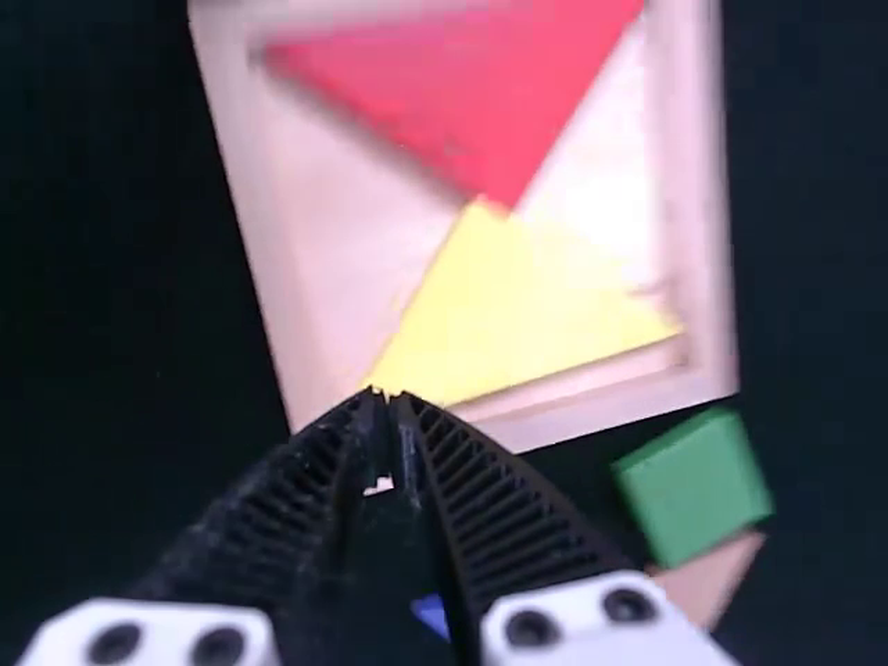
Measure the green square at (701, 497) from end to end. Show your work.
Physical size ~ 3.6 cm
Endpoints: (668, 432), (724, 540)
Apparent size = sqrt((724 - 668)**2 + (540 - 432)**2) = 122 px
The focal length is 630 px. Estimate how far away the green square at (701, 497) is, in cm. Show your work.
Depth = focal length * physical size / apparent size = 630 * 3.6 / 122 = 18.6 cm
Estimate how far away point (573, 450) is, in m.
0.186
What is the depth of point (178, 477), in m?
0.166
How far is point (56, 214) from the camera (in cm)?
15.3
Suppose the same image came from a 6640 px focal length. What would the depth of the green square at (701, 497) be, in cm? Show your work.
Depth = focal length * physical size / apparent size = 6640 * 3.6 / 122 = 195.9 cm
